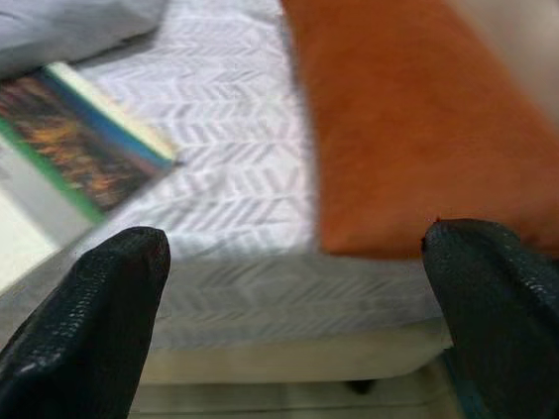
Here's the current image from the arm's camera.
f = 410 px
[request] Distance of pixel (43, 305) from camera < 40 millimetres? Answer yes or no.
[reply] No
[request] Distance of pixel (369, 111) from camera < 500 millimetres? Answer yes or no.
[reply] Yes
[request] Distance of pixel (228, 259) from camera < 550 millimetres? Answer yes or no.
[reply] Yes
[request] Distance of pixel (540, 218) from camera < 100 millimetres? Answer yes or no.
[reply] No
